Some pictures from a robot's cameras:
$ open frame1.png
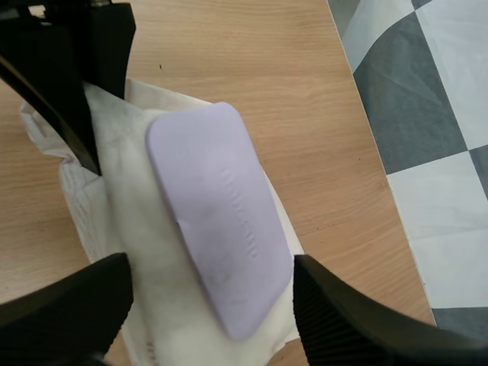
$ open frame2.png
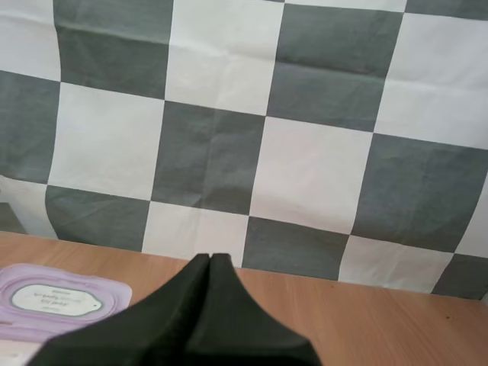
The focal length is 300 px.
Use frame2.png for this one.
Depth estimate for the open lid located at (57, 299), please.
about 24.6 cm
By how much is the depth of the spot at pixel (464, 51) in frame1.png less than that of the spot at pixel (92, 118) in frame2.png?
15.7 cm
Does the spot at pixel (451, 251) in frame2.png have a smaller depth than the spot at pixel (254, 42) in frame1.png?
no
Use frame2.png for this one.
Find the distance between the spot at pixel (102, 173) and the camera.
about 45.1 cm
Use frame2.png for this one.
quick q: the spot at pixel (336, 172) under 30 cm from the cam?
no
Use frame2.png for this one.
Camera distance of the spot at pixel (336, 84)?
about 41.3 cm
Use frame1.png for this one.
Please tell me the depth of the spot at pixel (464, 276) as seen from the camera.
about 30.2 cm
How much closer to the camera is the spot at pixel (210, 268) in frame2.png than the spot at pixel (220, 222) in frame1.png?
2.4 cm
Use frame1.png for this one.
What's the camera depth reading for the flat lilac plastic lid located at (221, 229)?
about 13.0 cm
